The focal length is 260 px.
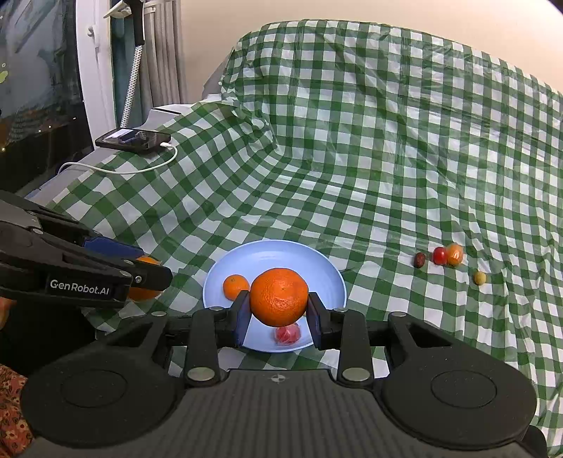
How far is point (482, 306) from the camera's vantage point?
1.130 ft

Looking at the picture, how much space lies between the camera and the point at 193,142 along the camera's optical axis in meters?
0.506

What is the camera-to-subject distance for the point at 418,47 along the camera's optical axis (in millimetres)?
488

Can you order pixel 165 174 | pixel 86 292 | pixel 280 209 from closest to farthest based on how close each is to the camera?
pixel 86 292 → pixel 165 174 → pixel 280 209

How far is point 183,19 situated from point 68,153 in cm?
93.3

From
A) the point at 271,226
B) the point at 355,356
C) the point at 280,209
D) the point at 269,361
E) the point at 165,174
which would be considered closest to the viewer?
the point at 355,356

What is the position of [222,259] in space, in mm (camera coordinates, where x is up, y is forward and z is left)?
(-38, 398, 89)

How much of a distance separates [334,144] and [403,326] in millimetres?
640

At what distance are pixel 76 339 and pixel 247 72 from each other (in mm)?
771

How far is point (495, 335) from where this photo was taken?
29.5cm

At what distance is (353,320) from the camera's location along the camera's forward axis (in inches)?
3.50

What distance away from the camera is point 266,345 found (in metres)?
0.312

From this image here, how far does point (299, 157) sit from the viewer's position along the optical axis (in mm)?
695

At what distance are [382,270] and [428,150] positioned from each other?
376 millimetres

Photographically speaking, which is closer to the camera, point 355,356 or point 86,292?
point 355,356

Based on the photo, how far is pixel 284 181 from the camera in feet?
2.085

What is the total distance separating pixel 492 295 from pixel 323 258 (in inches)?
13.26

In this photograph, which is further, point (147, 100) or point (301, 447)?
point (147, 100)

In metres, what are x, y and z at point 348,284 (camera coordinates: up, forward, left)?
(-0.077, 0.400, -0.107)

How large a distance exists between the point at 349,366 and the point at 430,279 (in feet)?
1.379

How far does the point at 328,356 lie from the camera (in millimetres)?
300

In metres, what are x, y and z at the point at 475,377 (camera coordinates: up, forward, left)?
(-0.036, 0.045, -0.049)

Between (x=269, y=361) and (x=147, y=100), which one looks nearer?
(x=269, y=361)
